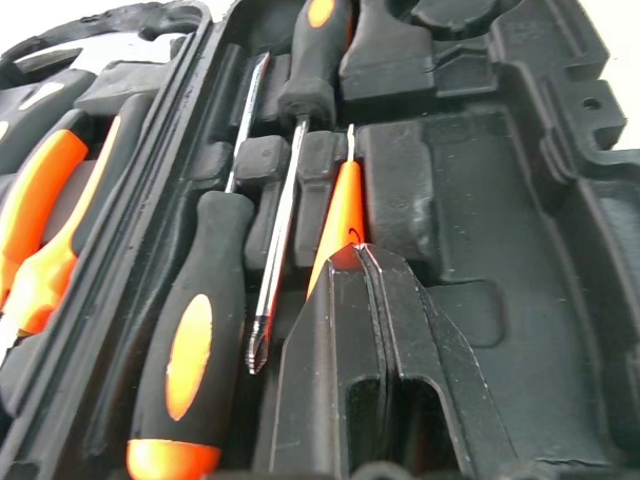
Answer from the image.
### Please tell me the depth of the spot at 467,79 as seen from the camera.
A. 5.8 inches
B. 3.1 inches
A

### Which is farther from the spot the photo was taken from, the spot at 249,87 or the slim orange screwdriver near 344,210?
A. the spot at 249,87
B. the slim orange screwdriver near 344,210
A

### What is the direct line distance between the slim orange screwdriver near 344,210 and the spot at 546,195?
A. 1.1 inches
B. 9.9 inches
C. 4.8 inches
D. 2.3 inches
D

### How far is the spot at 252,19 from me, looking through this camera?
A. 7.9 inches
B. 15.7 inches
C. 11.1 inches
A

### Could you estimate how far the spot at 426,98 is from the camera?
A. 5.9 inches
B. 10.4 inches
A

### Estimate the distance that separates the spot at 467,79 and the spot at 249,87.
A. 2.4 inches
B. 1.6 inches
C. 3.5 inches
C

### Find the distance between the spot at 426,98 and the spot at 237,1.
A. 9.1 inches
B. 4.5 inches
B

